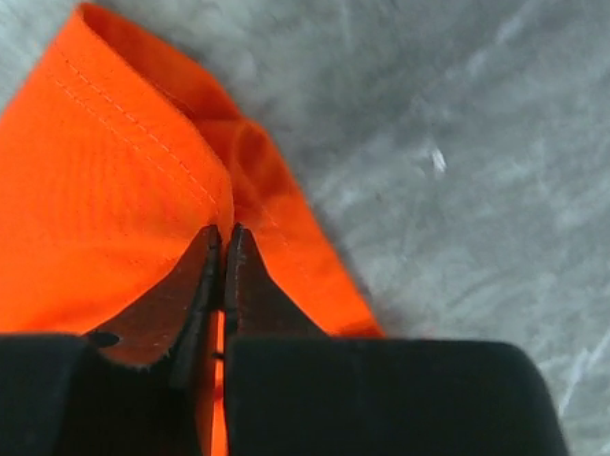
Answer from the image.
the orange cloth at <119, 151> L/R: left
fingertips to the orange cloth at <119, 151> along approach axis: 1 inch
